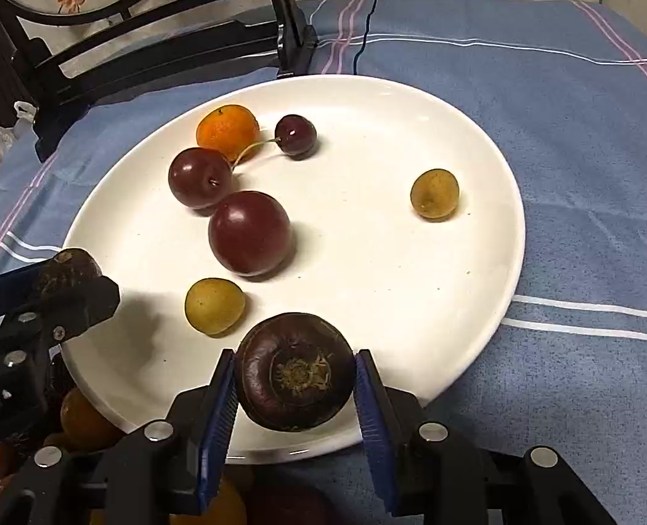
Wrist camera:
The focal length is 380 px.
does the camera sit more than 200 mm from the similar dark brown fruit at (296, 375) no
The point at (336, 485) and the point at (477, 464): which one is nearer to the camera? the point at (477, 464)
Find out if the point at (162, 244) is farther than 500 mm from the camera no
